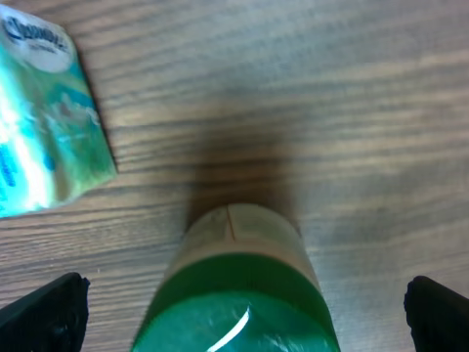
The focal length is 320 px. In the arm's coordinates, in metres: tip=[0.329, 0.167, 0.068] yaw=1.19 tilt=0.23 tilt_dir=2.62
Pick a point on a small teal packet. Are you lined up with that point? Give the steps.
Small teal packet: pixel (21, 111)
Spot straight below the gripper: (254, 290)
Gap right in the image ≈ -0.080 m
Gap up in the image ≈ 0.053 m
Image right, in the arm's axes = (cos(yaw), sin(yaw)) = (cos(1.19), sin(1.19)) = (0.372, 0.928)
Image up, in the arm's axes = (-sin(yaw), cos(yaw)) = (-0.928, 0.372)
Move = gap right × image right + gap up × image up = -0.080 × (0.372, 0.928) + 0.053 × (-0.928, 0.372) = (-0.079, -0.055) m
New position = tip + move = (0.329, 0.167) + (-0.079, -0.055) = (0.250, 0.112) m
Distance to move = √((-0.079)² + (-0.055)²) = 0.096 m
Lined up (within 0.02 m)? 0.096 ≥ 0.02, so no
